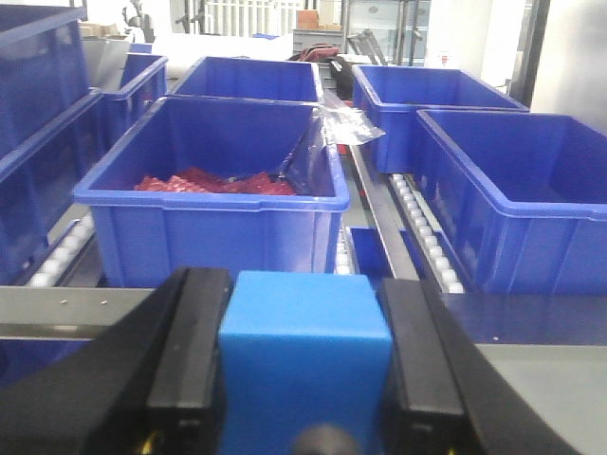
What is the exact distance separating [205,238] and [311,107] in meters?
0.50

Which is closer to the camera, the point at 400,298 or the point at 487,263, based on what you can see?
the point at 400,298

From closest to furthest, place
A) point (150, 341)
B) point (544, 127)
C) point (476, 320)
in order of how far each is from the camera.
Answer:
point (150, 341) < point (476, 320) < point (544, 127)

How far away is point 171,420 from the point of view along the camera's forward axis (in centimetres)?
7.8

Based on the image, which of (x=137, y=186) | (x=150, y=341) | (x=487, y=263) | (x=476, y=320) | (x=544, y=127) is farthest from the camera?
(x=544, y=127)

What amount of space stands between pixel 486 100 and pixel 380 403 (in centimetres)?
128.7

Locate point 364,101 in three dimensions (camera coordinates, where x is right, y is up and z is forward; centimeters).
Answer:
(18.8, 28.0, 123.6)

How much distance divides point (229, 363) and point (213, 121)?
988 millimetres

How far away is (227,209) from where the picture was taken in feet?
1.94

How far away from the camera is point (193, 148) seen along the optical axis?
1.06 m

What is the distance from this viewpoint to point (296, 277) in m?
0.11

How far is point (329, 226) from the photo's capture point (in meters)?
0.63

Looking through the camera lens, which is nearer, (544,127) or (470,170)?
(470,170)

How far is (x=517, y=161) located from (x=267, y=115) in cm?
56.8

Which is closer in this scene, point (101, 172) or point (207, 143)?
point (101, 172)

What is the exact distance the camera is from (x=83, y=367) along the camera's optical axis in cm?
7.6

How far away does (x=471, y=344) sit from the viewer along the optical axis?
98mm

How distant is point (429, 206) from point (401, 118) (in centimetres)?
21.7

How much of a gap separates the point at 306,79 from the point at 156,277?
3.277 feet

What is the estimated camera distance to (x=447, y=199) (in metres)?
0.85

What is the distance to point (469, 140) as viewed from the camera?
1.03 metres

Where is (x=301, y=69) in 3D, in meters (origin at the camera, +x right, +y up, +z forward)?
(0.024, 0.432, 1.463)

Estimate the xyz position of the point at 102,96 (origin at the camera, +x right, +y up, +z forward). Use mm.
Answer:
(-406, 238, 1001)
